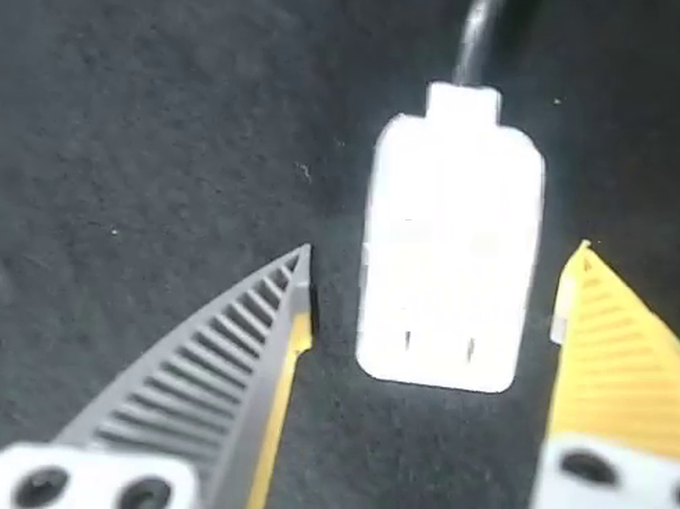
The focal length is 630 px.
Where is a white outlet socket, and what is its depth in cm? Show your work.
Location: (448, 247)
Endpoints: (433, 386), (469, 87)
Span in the image = √((469 − 433)² + (386 − 87)²) = 301 px
True span ≈ 5.7 cm
Distance = focal length × true span ÷ span in the image = 630 × 5.7 ÷ 301 = 11.9 cm
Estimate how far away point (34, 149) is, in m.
0.14
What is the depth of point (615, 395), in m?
0.09
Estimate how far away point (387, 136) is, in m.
0.12
